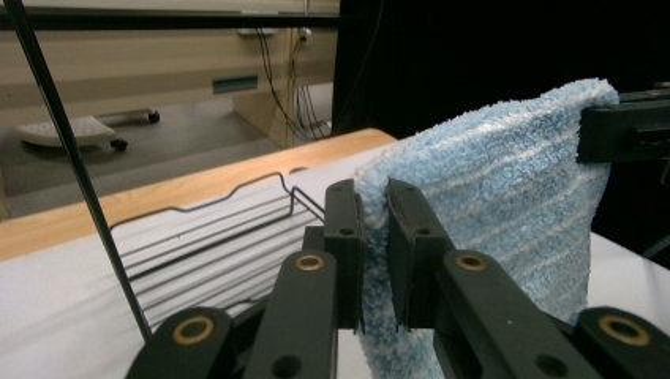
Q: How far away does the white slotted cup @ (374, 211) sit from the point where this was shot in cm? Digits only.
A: not found
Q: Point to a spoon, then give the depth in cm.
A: not in the image
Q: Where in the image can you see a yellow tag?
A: not in frame
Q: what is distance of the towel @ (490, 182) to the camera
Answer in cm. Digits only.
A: 12.8
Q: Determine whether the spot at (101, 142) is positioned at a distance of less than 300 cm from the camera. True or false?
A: true
